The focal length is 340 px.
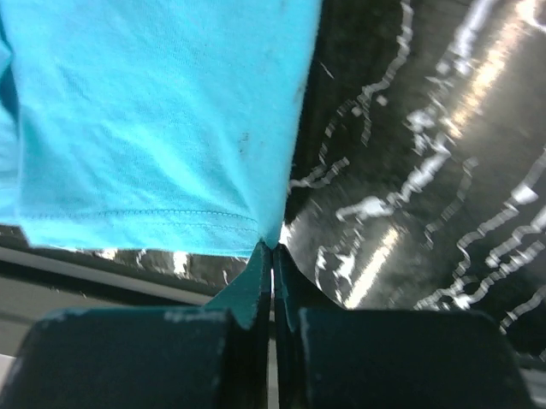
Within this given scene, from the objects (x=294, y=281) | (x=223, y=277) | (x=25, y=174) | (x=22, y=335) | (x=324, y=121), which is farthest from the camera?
(x=22, y=335)

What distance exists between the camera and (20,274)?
0.211m

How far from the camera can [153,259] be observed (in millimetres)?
183

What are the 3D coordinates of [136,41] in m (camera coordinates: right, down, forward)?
(-0.045, -0.054, 0.110)

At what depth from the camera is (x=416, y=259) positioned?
15.7 centimetres

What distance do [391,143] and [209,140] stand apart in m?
0.067

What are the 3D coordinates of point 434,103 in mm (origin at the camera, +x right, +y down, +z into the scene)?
(54, -34, 111)

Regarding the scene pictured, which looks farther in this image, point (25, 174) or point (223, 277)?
point (223, 277)

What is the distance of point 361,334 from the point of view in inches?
1.26

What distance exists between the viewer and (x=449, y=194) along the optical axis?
13.2 cm

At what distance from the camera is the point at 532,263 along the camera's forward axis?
148mm

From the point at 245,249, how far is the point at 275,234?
18 millimetres

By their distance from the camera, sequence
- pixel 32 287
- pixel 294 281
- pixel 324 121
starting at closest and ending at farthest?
pixel 294 281 < pixel 324 121 < pixel 32 287

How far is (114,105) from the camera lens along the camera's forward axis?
124 mm

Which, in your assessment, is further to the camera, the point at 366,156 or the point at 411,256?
the point at 411,256

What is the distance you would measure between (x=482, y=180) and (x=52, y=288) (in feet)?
0.811

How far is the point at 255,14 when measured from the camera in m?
0.101

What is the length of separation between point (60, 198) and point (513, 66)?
0.175 metres

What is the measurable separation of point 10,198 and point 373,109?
0.160 meters

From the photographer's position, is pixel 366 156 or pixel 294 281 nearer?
pixel 294 281

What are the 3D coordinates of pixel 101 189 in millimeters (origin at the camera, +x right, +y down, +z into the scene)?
(-72, -6, 141)

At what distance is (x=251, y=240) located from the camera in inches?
5.73

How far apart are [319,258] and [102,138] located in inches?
4.32
